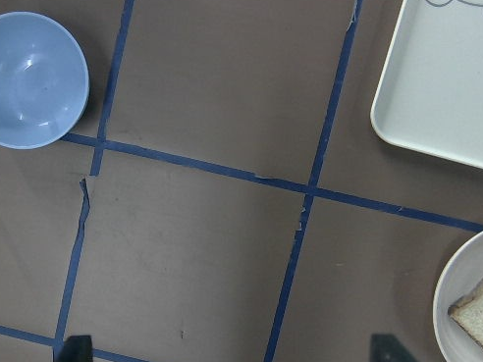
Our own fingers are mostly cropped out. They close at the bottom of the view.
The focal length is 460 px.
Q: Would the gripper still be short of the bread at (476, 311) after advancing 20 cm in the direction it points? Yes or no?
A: yes
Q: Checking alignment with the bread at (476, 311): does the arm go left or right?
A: right
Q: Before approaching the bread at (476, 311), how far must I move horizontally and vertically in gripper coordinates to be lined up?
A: 29.1 cm right, 11.7 cm down
